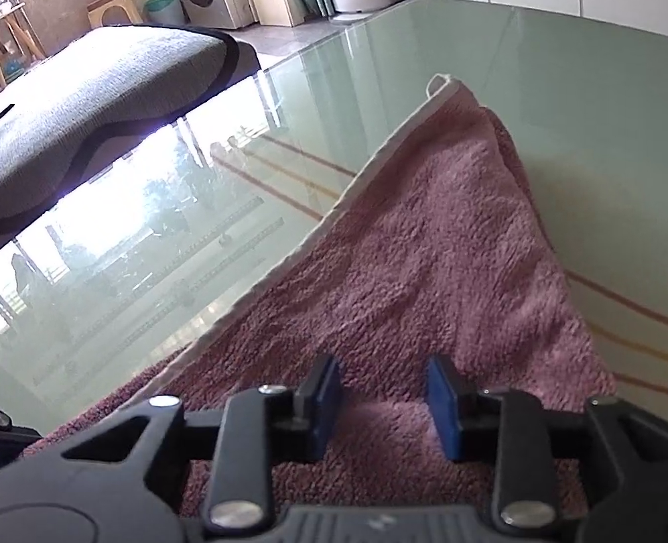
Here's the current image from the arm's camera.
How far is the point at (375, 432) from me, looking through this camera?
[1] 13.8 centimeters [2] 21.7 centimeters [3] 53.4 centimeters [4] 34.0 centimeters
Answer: 1
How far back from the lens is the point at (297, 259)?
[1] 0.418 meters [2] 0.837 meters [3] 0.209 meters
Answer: 3
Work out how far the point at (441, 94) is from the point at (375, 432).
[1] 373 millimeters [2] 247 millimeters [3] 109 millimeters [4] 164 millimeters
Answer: 4
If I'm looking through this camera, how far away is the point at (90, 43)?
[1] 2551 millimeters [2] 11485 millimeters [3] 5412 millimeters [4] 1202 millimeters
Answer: 4
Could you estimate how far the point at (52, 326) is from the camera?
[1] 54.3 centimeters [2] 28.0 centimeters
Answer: 2
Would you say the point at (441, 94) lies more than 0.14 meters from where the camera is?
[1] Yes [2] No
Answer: 1
